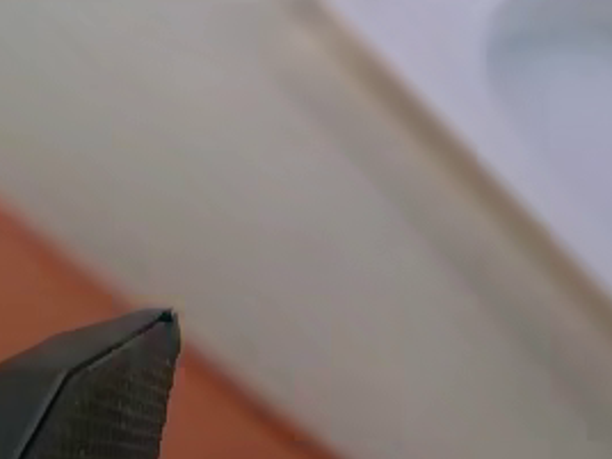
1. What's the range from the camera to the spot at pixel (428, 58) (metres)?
0.185 metres
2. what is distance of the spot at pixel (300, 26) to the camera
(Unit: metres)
0.192 metres
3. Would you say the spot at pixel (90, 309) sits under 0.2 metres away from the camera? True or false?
True
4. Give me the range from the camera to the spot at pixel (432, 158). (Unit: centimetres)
18.1 centimetres
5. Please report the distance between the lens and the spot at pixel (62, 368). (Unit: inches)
3.1 inches
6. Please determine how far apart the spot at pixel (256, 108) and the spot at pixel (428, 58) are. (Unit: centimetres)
3.7 centimetres
